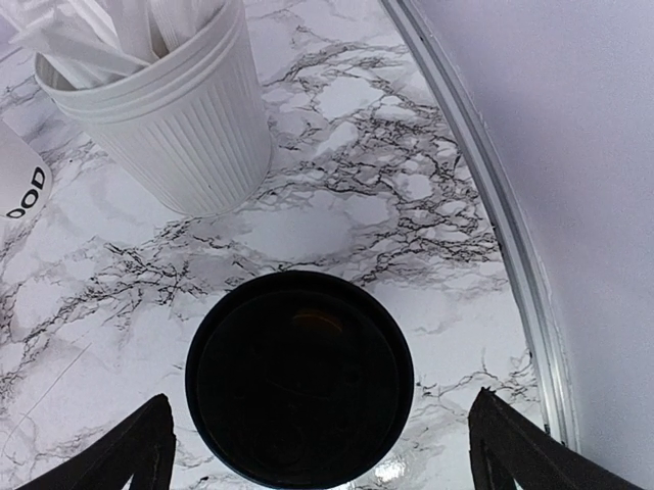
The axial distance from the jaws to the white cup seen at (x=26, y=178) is 16 centimeters.
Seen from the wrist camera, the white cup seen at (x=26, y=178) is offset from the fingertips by 25 centimeters left.
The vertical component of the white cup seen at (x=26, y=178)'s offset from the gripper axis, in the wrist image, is 4 centimeters up.
